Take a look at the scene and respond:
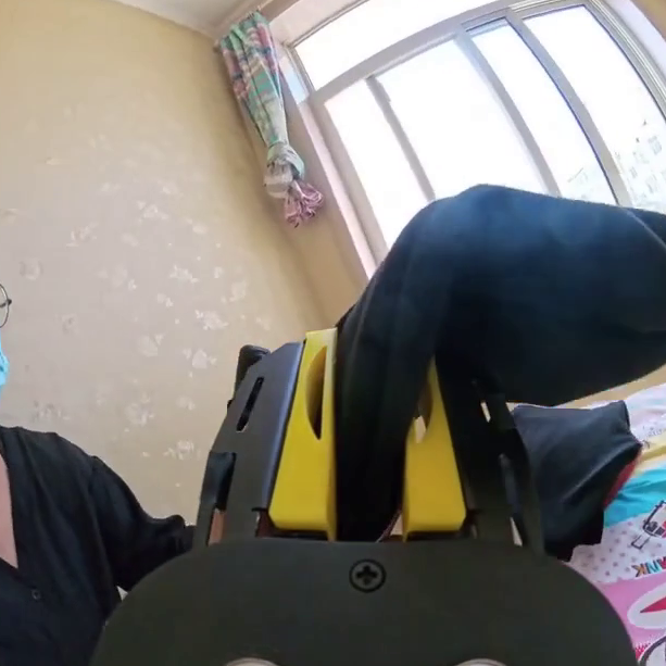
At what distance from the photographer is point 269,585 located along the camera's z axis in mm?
42

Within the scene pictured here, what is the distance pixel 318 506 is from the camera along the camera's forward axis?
0.06 metres

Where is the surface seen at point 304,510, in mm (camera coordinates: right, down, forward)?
(-7, 39, 61)

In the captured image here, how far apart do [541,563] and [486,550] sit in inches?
0.48

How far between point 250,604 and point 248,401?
58 mm

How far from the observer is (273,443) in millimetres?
75

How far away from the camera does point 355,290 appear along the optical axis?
4.385 feet

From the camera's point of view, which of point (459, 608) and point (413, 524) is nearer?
point (459, 608)

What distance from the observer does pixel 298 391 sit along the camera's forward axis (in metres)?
0.09

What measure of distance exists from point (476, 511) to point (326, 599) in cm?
3.7

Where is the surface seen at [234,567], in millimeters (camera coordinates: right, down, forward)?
(-19, 43, 45)

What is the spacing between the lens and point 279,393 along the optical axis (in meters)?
0.09

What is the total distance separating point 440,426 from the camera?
2.97 inches

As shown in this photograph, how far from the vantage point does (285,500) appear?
0.06m
